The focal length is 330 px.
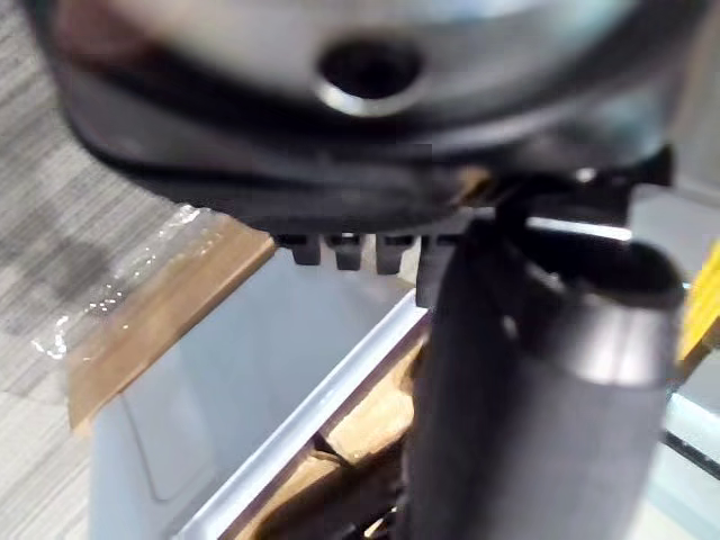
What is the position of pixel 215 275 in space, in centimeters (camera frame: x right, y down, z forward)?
(-26.9, -2.3, 56.7)

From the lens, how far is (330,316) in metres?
0.410

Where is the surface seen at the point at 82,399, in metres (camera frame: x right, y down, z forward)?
(-0.519, 0.197, 0.593)

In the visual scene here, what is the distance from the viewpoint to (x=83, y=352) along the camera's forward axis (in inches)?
26.00

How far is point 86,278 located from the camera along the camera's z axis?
0.595m

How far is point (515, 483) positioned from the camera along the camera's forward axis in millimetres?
48

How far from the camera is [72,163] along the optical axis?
50.3 cm

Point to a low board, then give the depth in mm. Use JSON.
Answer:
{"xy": [169, 305], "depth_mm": 577}

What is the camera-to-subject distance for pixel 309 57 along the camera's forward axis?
4.1cm

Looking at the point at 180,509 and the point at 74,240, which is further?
the point at 74,240

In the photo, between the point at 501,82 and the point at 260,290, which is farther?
the point at 260,290

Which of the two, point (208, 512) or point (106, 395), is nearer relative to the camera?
point (208, 512)

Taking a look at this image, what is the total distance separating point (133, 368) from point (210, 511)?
0.328 m

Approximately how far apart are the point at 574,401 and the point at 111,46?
7.1 cm

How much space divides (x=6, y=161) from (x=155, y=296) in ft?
0.889

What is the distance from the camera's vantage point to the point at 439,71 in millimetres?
43

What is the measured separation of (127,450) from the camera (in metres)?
0.460

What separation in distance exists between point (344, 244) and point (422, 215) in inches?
3.14
